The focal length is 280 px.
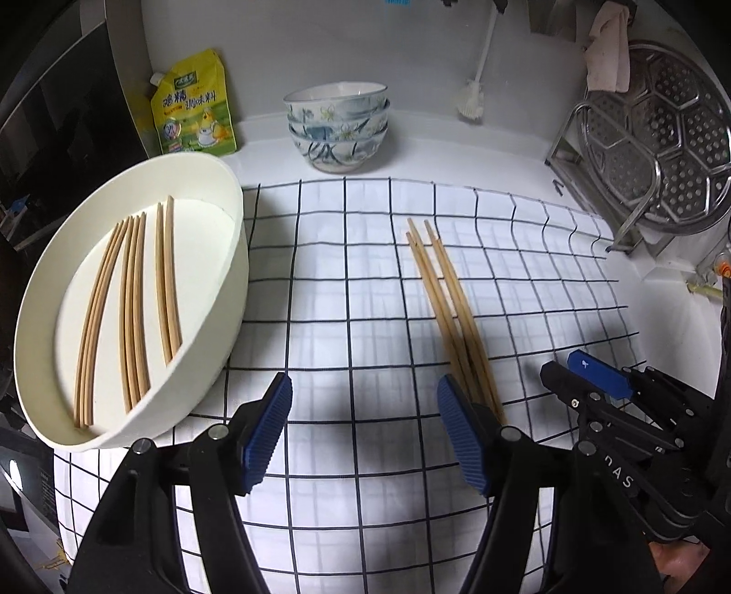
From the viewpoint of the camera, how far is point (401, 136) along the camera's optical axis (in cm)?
37.3

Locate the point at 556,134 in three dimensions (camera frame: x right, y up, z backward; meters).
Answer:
(0.349, 0.315, -0.349)

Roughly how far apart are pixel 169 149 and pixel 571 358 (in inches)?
21.49

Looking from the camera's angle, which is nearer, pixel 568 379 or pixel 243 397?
pixel 568 379

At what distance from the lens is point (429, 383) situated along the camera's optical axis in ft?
0.65

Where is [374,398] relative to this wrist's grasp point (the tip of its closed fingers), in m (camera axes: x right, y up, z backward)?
(0.007, -0.030, -0.061)

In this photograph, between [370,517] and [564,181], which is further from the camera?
[564,181]

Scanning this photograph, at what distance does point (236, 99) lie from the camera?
0.962ft

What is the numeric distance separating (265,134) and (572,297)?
466 mm

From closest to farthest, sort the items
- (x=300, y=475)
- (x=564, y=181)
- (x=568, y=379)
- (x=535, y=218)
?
1. (x=568, y=379)
2. (x=300, y=475)
3. (x=535, y=218)
4. (x=564, y=181)

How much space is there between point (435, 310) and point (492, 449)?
163 millimetres

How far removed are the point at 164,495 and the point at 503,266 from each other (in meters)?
0.30

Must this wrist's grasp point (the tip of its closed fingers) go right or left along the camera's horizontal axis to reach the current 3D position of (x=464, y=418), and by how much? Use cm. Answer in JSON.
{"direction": "right", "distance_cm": 3.4}

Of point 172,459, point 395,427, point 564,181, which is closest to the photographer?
point 172,459

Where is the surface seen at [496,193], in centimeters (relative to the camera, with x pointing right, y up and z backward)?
(14.7, 12.6, -27.0)

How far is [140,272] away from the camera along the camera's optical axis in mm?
201

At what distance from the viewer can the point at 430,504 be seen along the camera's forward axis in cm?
15.5

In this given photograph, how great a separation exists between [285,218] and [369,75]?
0.817 ft

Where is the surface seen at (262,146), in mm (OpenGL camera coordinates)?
(-154, 237, -347)

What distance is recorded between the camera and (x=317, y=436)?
0.17m

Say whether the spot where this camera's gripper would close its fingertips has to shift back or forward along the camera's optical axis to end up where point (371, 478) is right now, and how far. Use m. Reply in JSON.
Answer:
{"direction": "forward", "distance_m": 0.033}

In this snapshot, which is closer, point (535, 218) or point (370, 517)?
point (370, 517)

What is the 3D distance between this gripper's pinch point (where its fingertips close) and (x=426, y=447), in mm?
89

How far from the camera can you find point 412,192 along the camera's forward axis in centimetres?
27.2

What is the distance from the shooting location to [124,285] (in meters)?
0.19

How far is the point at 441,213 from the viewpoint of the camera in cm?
27.7

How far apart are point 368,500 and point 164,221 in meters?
0.32
